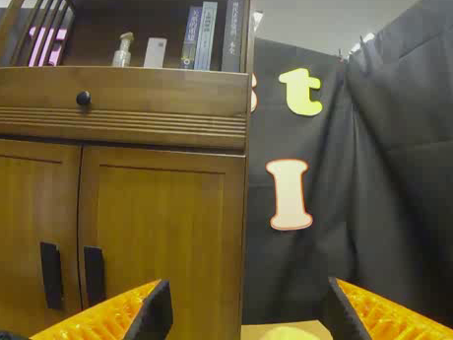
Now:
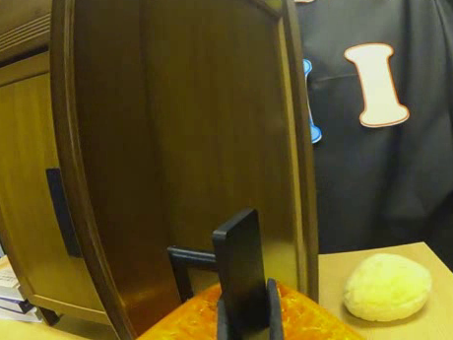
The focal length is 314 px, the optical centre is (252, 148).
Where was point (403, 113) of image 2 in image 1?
[307, 221]
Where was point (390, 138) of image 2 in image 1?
[293, 239]
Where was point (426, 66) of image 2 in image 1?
[333, 183]
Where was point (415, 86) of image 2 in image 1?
[320, 198]
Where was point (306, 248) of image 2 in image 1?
[234, 320]
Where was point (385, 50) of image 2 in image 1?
[301, 166]
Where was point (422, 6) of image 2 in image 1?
[342, 127]
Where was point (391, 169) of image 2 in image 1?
[291, 263]
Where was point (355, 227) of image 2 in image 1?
[258, 306]
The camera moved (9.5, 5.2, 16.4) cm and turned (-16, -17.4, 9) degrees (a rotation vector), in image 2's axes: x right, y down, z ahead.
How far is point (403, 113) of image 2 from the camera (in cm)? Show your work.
In image 1: (307, 221)
Lens distortion: too large to triangulate
Depth ≈ 99.8 cm
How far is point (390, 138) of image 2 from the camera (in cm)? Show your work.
In image 1: (293, 239)
Lens distortion: too large to triangulate
Depth ≈ 101.5 cm
